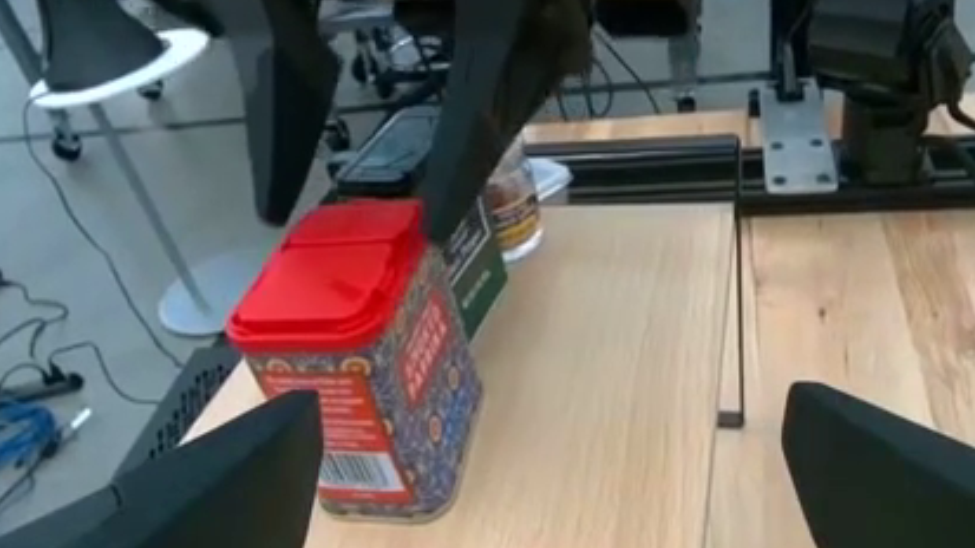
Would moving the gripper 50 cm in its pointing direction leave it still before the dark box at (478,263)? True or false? false
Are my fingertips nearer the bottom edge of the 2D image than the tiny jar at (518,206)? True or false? true
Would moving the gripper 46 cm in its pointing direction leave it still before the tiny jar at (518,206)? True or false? false
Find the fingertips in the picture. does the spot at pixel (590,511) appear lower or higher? lower
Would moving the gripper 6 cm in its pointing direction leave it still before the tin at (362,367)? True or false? true
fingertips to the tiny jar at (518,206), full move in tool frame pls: left: 0.1 cm, down: 2.5 cm, forward: 23.2 cm
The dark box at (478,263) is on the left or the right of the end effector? left
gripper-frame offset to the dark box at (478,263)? left: 1.8 cm, down: 4.0 cm, forward: 19.6 cm
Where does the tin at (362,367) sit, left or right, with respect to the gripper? left
